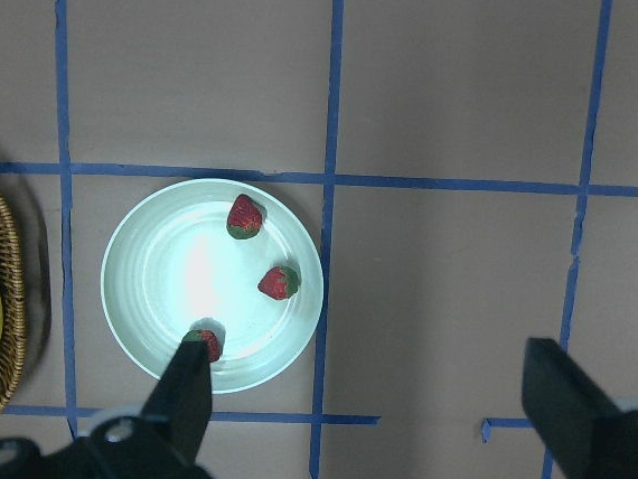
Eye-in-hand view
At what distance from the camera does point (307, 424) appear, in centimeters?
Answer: Somewhere near 51.9 centimeters.
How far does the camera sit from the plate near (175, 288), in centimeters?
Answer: Maybe 48.2 centimeters.
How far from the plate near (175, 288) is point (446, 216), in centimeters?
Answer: I'd say 25.7 centimeters.
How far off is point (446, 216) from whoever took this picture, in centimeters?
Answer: Around 48.2 centimeters.
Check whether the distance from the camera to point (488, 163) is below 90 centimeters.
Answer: Yep.
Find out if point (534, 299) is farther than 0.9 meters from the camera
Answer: Nope.
